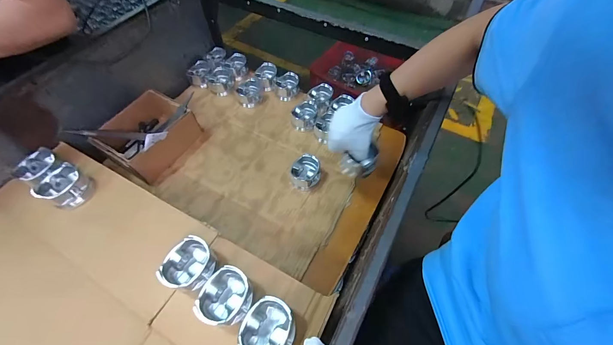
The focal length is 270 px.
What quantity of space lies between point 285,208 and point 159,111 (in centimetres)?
45.0

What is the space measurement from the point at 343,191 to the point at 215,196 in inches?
12.09

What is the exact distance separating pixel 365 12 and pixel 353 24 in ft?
0.454

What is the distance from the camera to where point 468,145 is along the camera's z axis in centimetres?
116.6

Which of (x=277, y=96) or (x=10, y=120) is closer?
(x=10, y=120)

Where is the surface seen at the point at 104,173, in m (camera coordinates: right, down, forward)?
(-0.414, 0.002, 0.564)

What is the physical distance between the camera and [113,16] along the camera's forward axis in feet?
3.830

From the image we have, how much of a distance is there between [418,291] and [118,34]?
80.0 cm

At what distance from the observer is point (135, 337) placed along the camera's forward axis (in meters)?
0.481

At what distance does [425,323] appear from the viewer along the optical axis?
38.1 centimetres

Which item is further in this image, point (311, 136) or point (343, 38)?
point (311, 136)

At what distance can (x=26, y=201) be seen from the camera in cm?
50.9

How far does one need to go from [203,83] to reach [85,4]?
862mm

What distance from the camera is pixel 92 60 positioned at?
60.5 centimetres

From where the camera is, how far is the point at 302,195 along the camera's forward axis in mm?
655

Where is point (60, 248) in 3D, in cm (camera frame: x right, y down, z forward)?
(-44.1, 13.7, 49.2)

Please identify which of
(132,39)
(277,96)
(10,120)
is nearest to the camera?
(10,120)

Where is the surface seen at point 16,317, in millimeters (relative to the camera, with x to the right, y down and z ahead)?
(-474, 237, 448)

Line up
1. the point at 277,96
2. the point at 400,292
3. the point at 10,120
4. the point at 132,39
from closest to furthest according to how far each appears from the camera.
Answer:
1. the point at 400,292
2. the point at 10,120
3. the point at 132,39
4. the point at 277,96

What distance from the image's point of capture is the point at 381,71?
1.458 meters

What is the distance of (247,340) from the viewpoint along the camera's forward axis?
0.382 metres

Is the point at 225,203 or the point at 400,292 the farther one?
the point at 225,203

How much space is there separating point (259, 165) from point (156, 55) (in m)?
0.451
